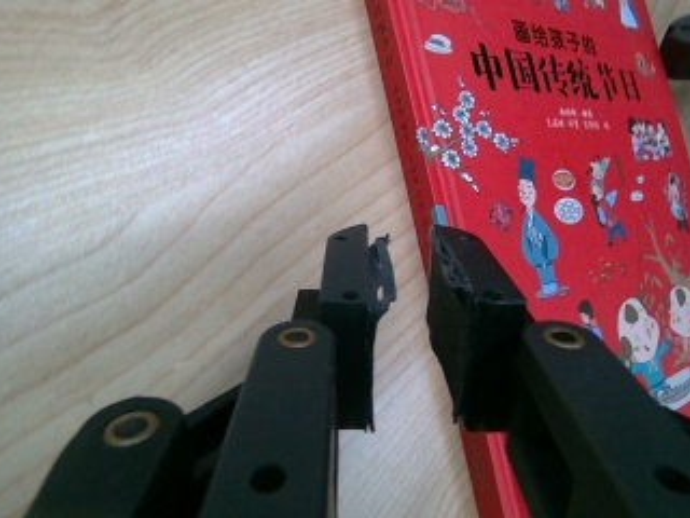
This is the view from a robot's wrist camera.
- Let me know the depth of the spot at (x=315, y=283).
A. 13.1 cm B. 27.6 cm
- A
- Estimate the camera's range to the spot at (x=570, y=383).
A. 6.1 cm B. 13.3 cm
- A
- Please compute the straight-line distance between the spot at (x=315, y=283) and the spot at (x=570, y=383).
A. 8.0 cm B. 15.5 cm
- A
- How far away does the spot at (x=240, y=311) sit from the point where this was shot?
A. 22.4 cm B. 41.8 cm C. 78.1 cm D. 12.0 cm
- D
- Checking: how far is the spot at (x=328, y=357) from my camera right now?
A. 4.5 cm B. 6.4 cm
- B
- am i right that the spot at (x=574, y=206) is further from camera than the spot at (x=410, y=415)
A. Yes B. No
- A
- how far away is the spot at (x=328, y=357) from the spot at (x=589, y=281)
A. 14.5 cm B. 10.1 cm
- A
